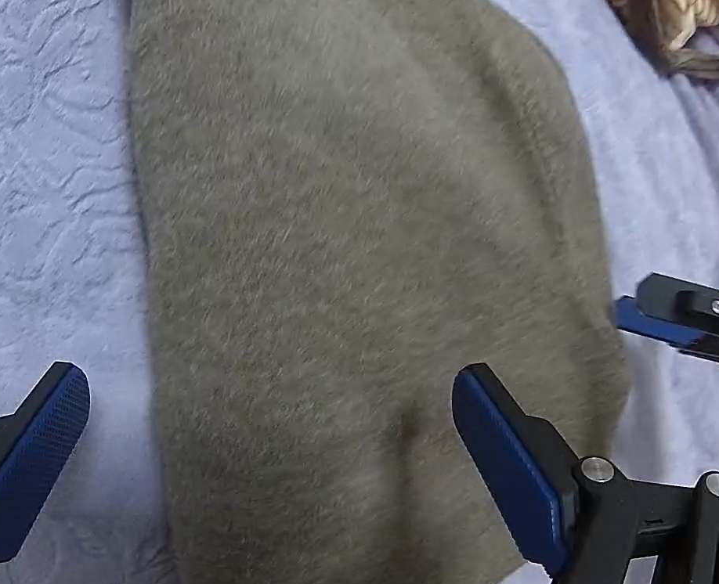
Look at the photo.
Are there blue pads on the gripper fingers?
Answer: Yes, there are.
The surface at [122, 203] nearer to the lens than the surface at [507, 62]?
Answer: Yes.
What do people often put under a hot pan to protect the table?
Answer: A trivet
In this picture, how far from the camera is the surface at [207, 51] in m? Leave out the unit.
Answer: 0.127
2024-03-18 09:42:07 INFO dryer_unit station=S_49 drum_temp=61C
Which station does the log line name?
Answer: S_49
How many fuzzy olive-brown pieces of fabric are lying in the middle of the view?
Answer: There is one piece of fabric.
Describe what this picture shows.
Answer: A fuzzy olive-brown piece of fabric lies on a pale lavender cover with an embossed pattern. Black gripper parts with blue pads come in from the left and right sides. Part of a tan and brown item shows in the top right corner.
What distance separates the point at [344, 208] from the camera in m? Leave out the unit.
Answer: 0.146
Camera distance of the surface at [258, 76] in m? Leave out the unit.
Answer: 0.132
